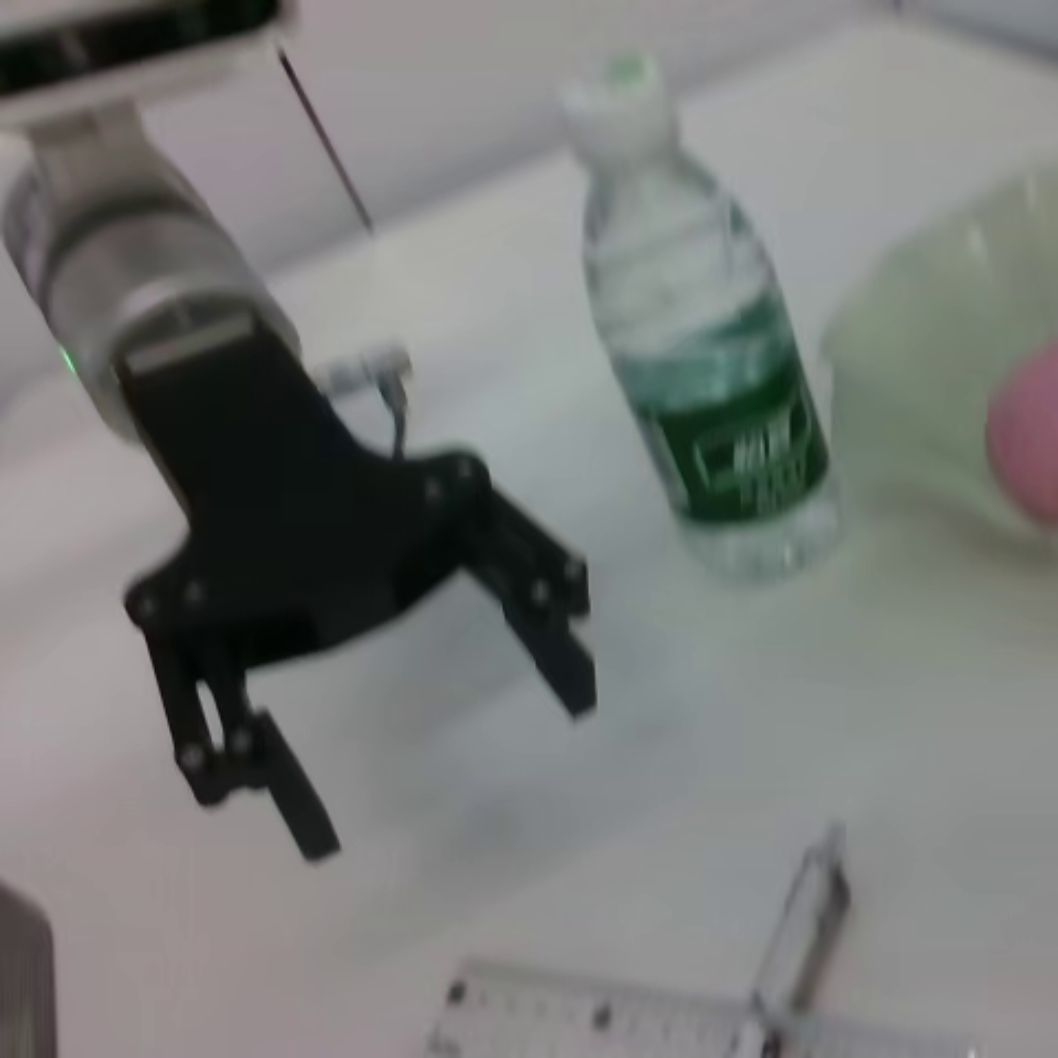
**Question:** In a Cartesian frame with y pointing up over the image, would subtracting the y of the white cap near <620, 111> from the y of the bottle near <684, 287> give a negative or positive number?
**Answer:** Negative.

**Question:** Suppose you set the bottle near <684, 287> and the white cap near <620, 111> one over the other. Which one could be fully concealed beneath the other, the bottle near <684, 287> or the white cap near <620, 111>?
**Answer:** The white cap.

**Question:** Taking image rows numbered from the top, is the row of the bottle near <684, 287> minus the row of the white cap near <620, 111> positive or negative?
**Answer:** Positive.

